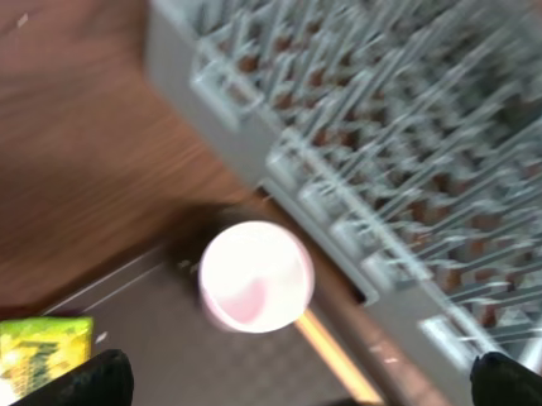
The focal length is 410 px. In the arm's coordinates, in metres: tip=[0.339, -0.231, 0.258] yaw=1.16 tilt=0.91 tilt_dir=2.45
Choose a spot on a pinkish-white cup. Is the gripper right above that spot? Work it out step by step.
Pinkish-white cup: at (257, 271)
Where the gripper would land: (191, 394)
Offset right in the image: about 0.033 m
Offset up in the image: about 0.085 m
Image right, in the arm's axes = (cos(yaw), sin(yaw)) = (cos(1.16), sin(1.16)) = (0.399, 0.917)
Image up, in the arm's axes = (-sin(yaw), cos(yaw)) = (-0.917, 0.399)
Move = offset right * image right + offset up * image up = 0.033 * (0.399, 0.917) + 0.085 * (-0.917, 0.399) = (-0.065, 0.064) m
Target = tip + move = (0.339, -0.231) + (-0.065, 0.064) = (0.274, -0.167) m
Distance to move = sqrt((-0.065)^2 + 0.064^2) = 0.091 m
Lined up (within 0.02 m)? 0.091 >= 0.02, so no
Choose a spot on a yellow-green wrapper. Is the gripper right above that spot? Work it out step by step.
Yellow-green wrapper: at (41, 343)
Where the gripper would land: (191, 394)
Offset right in the image: about -0.108 m
Offset up in the image: about 0.029 m
Image right, in the arm's axes = (cos(yaw), sin(yaw)) = (cos(1.16), sin(1.16)) = (0.399, 0.917)
Image up, in the arm's axes = (-sin(yaw), cos(yaw)) = (-0.917, 0.399)
Move = offset right * image right + offset up * image up = -0.108 * (0.399, 0.917) + 0.029 * (-0.917, 0.399) = (-0.070, -0.087) m
Target = tip + move = (0.339, -0.231) + (-0.070, -0.087) = (0.269, -0.318) m
Distance to move = sqrt((-0.070)^2 + (-0.087)^2) = 0.112 m
Lined up (within 0.02 m)? 0.112 >= 0.02, so no
